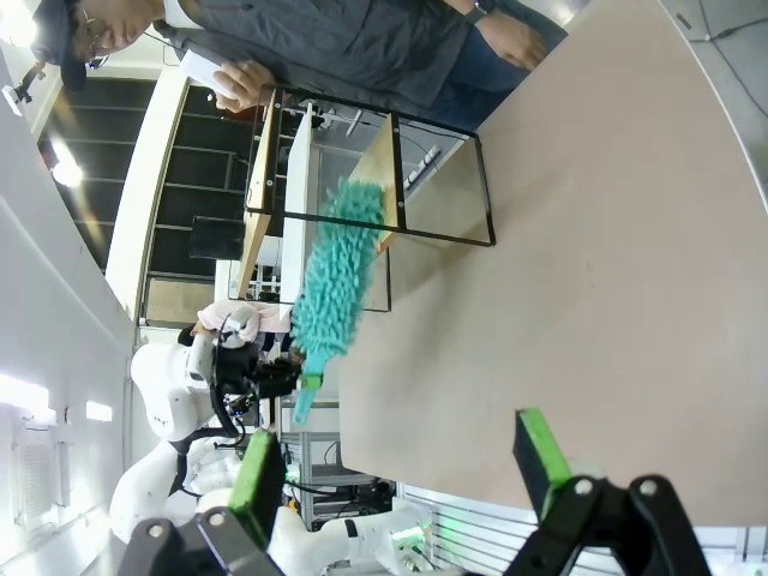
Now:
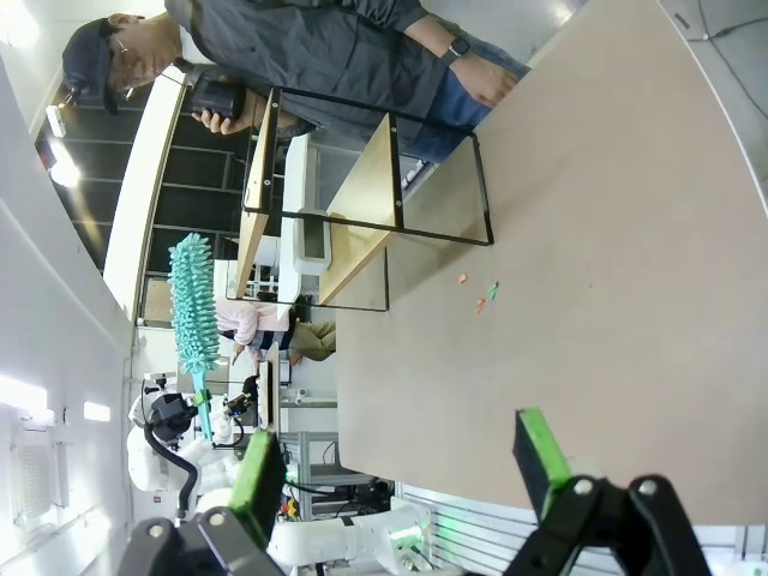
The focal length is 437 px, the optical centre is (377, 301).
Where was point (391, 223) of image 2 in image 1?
[393, 224]
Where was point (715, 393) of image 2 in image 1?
[716, 394]
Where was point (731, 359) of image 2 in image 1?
[732, 360]
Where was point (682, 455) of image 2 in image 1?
[682, 456]
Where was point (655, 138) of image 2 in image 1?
[657, 140]
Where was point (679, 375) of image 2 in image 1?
[680, 376]
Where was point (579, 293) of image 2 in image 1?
[580, 294]
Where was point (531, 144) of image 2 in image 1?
[532, 145]
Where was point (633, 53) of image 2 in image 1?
[634, 54]
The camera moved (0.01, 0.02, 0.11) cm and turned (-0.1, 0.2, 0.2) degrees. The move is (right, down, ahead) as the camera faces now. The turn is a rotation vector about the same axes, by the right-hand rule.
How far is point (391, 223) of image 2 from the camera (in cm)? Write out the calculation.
In image 1: (393, 224)
Lens distortion: small
Corrected for the turn = (393, 224) rotated by (0.1, -0.2, -0.2) degrees = (391, 223)
Disparity in x = 391 - 391 = 0 px, too small to triangulate
Depth: about 51.0 cm
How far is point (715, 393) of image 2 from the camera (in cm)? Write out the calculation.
In image 1: (716, 394)
Lens distortion: too large to triangulate
Depth: about 27.7 cm
